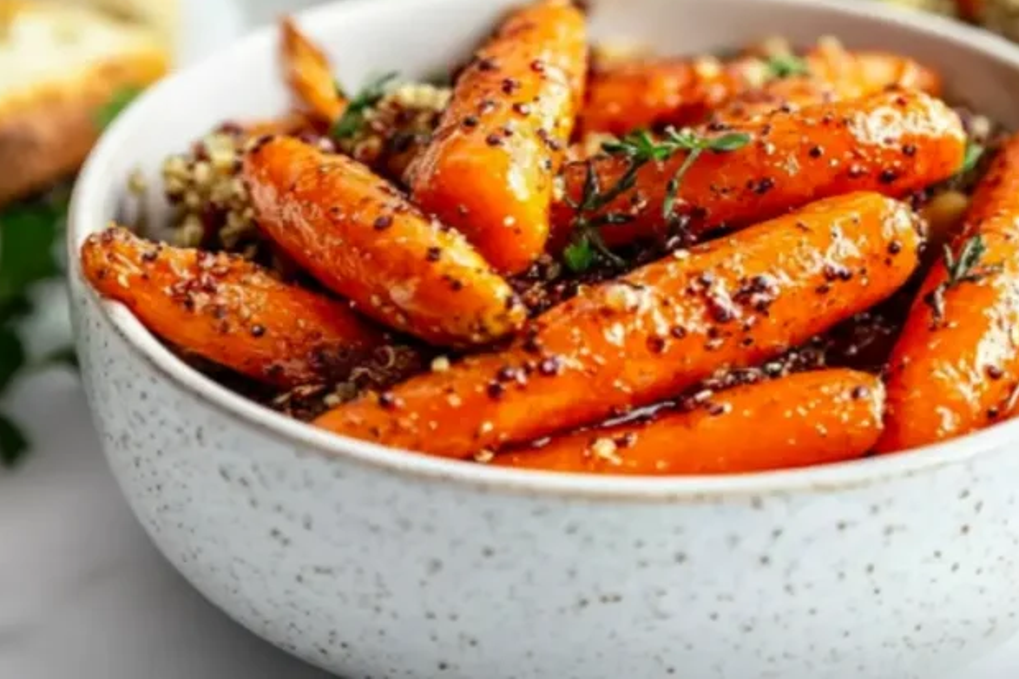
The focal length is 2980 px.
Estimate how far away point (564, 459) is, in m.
0.426
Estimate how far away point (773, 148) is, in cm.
46.1
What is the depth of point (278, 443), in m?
0.425
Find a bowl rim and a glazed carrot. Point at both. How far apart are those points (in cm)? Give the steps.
Bowl rim: pixel (638, 489), depth ~ 41.4 cm
Glazed carrot: pixel (651, 331), depth ~ 43.3 cm
Offset across the image ~ 2.1 cm
Depth offset = 43.3 - 41.4 = 1.9 cm
Total distance = sqrt(offset across the image**2 + depth offset**2) = sqrt(2.1**2 + 1.9**2) = 2.8 cm
